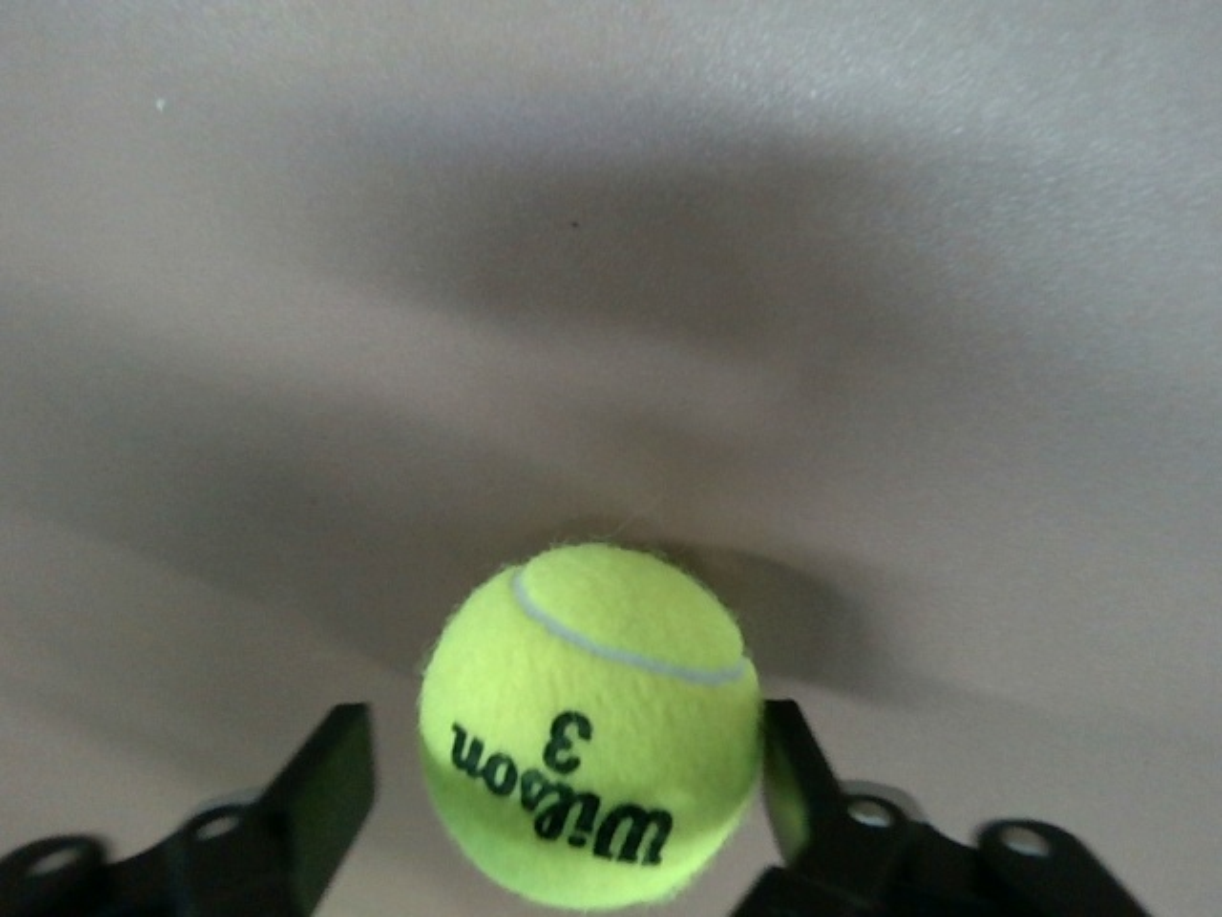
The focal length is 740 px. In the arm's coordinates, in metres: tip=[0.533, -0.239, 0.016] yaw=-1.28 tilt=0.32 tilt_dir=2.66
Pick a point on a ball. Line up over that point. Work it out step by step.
Ball: pixel (592, 707)
Where the gripper would land: (566, 730)
Offset right in the image: about 0.016 m
Offset up in the image: about 0.035 m
Image right, in the arm's axes = (cos(yaw), sin(yaw)) = (cos(-1.28), sin(-1.28)) = (0.287, -0.958)
Image up, in the arm's axes = (-sin(yaw), cos(yaw)) = (0.958, 0.287)
Move = offset right * image right + offset up * image up = 0.016 * (0.287, -0.958) + 0.035 * (0.958, 0.287) = (0.038, -0.005) m
Goal = tip + move = (0.533, -0.239) + (0.038, -0.005) = (0.571, -0.244) m
Distance to move = sqrt(0.038^2 + (-0.005)^2) = 0.038 m
Lined up before the move (within 0.02 m)? 0.038 >= 0.02, so no
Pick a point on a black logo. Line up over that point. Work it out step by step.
Black logo: pixel (562, 810)
Where the gripper would land: (566, 730)
Offset right in the image: about 0.012 m
Offset up in the image: about 0.019 m, ignoring height (the point only appears below the landing spot because of the viewpoint)
Image right, in the arm's axes = (cos(yaw), sin(yaw)) = (cos(-1.28), sin(-1.28)) = (0.287, -0.958)
Image up, in the arm's axes = (-sin(yaw), cos(yaw)) = (0.958, 0.287)
Move = offset right * image right + offset up * image up = 0.012 * (0.287, -0.958) + 0.019 * (0.958, 0.287) = (0.022, -0.006) m
Goal = tip + move = (0.533, -0.239) + (0.022, -0.006) = (0.555, -0.245) m
Distance to move = sqrt(0.022^2 + (-0.006)^2) = 0.023 m
Lined up before the move (within 0.02 m)? 0.023 >= 0.02, so no
